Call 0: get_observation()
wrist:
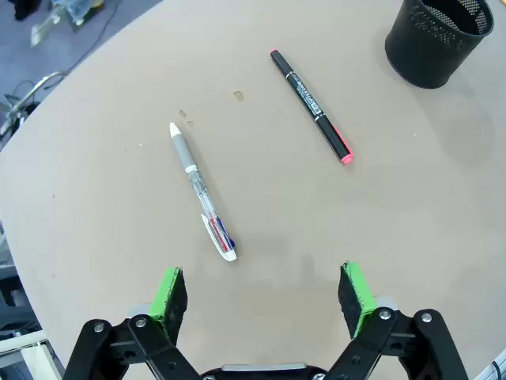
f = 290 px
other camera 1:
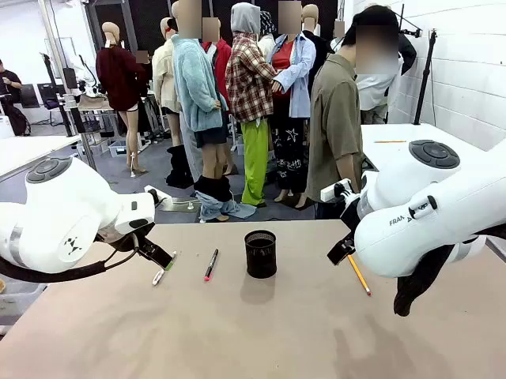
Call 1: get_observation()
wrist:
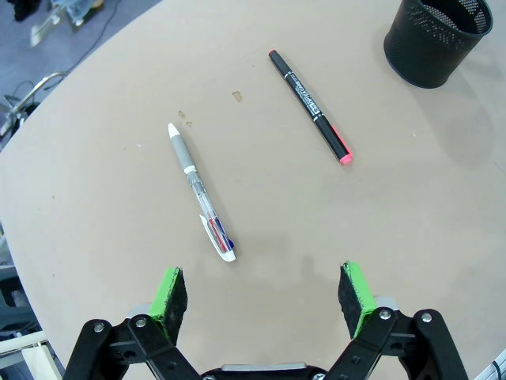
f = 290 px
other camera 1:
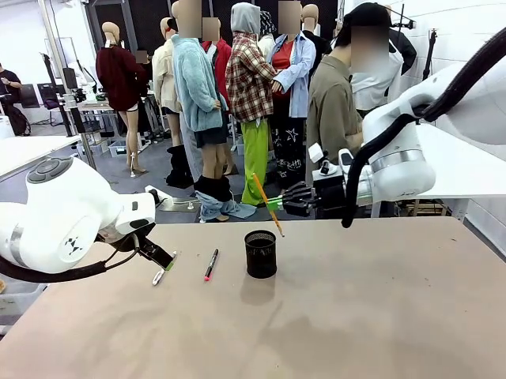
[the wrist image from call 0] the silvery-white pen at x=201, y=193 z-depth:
254mm.
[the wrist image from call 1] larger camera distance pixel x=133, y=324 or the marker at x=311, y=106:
The marker at x=311, y=106.
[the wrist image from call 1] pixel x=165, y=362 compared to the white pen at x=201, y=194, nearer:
Pixel x=165, y=362.
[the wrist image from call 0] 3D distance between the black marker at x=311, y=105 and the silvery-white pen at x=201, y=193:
127mm.
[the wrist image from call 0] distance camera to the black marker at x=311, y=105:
248mm.
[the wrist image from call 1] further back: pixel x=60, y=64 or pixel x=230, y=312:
Pixel x=60, y=64.
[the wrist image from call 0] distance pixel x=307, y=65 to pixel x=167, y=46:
156mm.
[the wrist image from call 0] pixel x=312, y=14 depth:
266mm.
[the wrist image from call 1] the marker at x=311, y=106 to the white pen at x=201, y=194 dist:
126mm.
